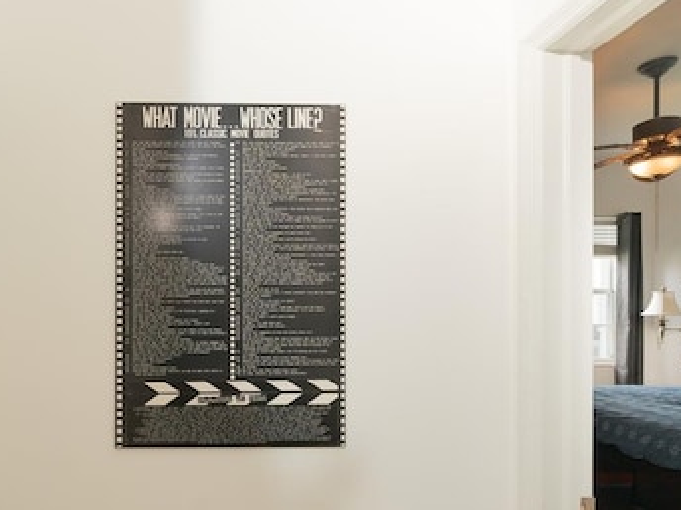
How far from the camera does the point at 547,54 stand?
153cm

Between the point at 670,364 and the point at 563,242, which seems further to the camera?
the point at 670,364

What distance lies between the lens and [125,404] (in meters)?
1.28

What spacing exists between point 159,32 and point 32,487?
125 cm

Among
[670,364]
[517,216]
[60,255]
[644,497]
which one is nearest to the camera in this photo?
[60,255]

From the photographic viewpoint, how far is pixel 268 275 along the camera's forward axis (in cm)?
140

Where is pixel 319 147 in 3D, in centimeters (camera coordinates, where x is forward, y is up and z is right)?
(147, 28, -7)

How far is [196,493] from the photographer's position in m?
1.31

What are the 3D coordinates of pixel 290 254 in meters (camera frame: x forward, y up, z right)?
(1.42, 0.00, -0.15)

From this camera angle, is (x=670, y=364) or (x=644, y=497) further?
(x=670, y=364)

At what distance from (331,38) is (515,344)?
948 mm

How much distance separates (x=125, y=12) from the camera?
1.40 meters

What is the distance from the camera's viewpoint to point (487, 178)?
1576 millimetres

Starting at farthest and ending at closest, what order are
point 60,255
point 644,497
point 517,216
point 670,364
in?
point 670,364, point 644,497, point 517,216, point 60,255

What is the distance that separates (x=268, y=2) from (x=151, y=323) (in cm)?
91

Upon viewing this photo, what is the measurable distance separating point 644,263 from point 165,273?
5.96 m

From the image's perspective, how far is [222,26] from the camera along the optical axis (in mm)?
1457

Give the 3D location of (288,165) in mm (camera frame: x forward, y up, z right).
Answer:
(1442, 233, -153)

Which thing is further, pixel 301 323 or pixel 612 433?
pixel 612 433

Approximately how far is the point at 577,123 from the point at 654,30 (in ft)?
9.08

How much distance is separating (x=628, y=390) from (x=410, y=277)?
12.3 ft

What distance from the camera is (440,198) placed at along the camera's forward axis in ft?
5.05

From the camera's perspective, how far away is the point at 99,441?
4.13 feet
